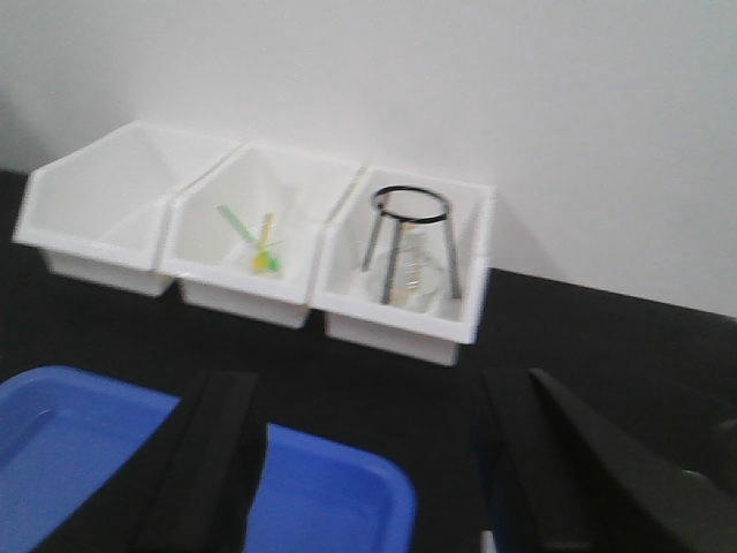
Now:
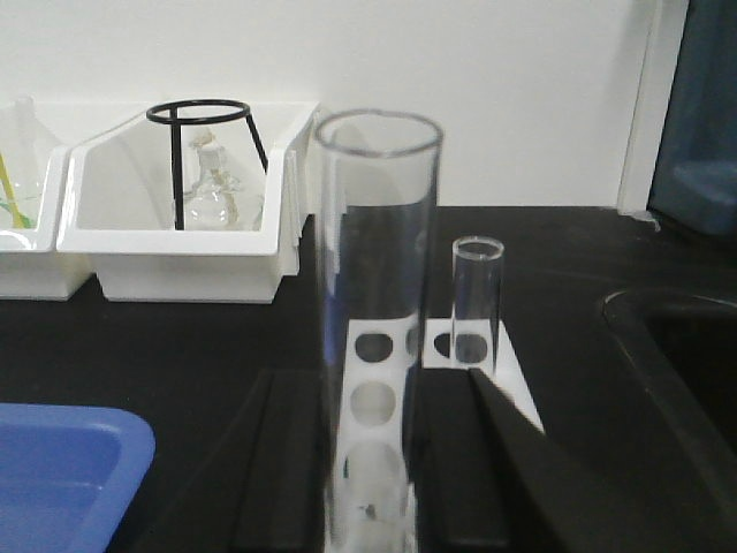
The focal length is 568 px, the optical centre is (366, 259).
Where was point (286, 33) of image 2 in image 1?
[484, 132]
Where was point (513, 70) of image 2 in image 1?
[674, 194]
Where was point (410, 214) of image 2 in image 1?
moved
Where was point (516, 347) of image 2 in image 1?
hidden
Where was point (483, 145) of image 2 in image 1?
[631, 246]
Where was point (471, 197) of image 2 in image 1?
[609, 284]
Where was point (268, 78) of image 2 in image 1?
[460, 163]
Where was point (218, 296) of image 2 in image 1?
[410, 354]
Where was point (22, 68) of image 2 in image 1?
[265, 120]
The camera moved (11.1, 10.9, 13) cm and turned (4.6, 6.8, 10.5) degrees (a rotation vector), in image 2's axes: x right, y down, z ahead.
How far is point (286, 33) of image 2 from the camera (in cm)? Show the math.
In image 1: (484, 132)
Lens distortion: small
With the camera's turn undone = (484, 132) rotated by (-4.6, -6.8, -10.5) degrees = (394, 168)
Parallax in y = 168 - 33 = 135 px
Pixels from centre = 168 - 259 = -91 px
Depth = (focal length * move down - pixels from centre * move ahead) / parallax = (568 * 10.9 - (-91) * 13) / 135 = (6191.2 - (-1183)) / 135 = 7374.2 / 135 = 54.6 cm
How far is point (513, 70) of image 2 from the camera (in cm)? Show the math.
In image 1: (674, 194)
Lens distortion: small
With the camera's turn undone = (674, 194) rotated by (-4.6, -6.8, -10.5) degrees = (578, 196)
Parallax in y = 196 - 70 = 126 px
Pixels from centre = 196 - 259 = -63 px
Depth = (focal length * move down - pixels from centre * move ahead) / parallax = (568 * 10.9 - (-63) * 13) / 126 = (6191.2 - (-819)) / 126 = 7010.2 / 126 = 55.6 cm
